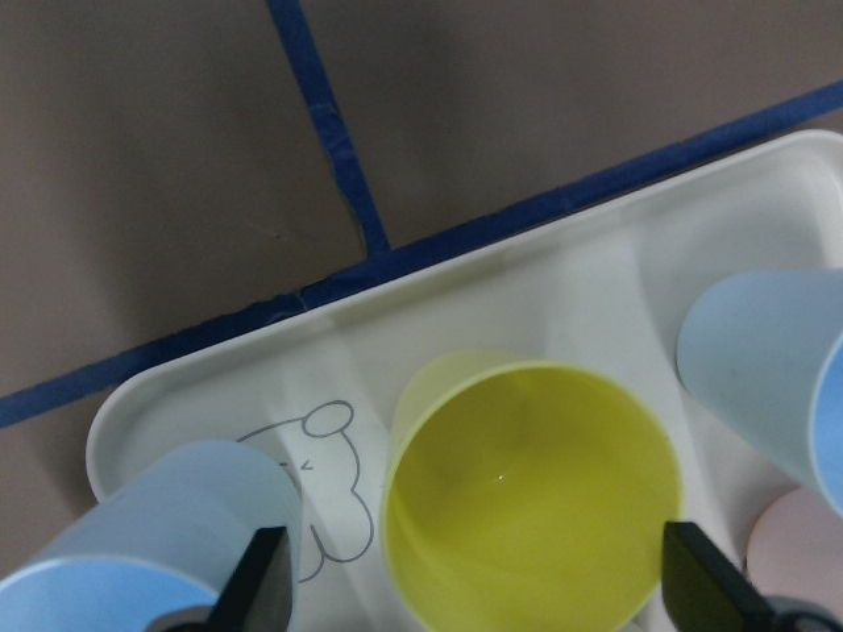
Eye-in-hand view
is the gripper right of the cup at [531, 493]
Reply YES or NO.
NO
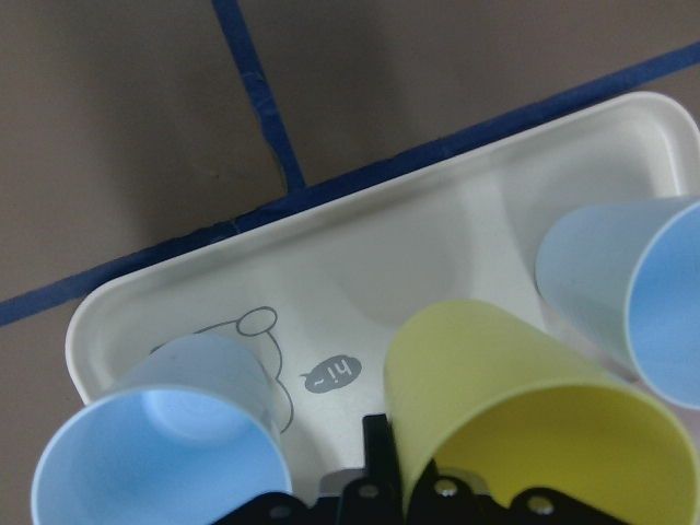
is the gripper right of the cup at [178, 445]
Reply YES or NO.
YES
